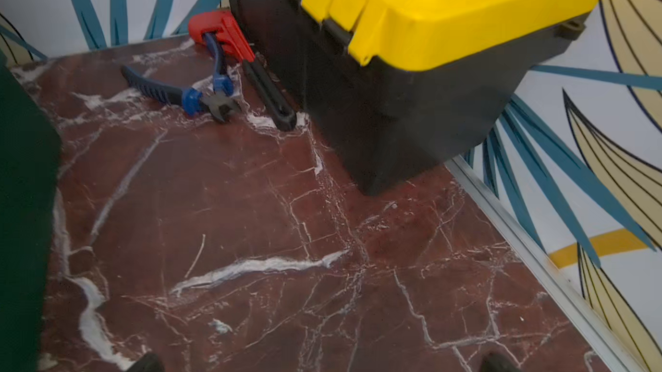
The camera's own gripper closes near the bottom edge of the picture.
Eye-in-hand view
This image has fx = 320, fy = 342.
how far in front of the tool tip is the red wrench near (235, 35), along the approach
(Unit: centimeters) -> 37.4 cm ahead.
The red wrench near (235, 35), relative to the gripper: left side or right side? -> The answer is left.
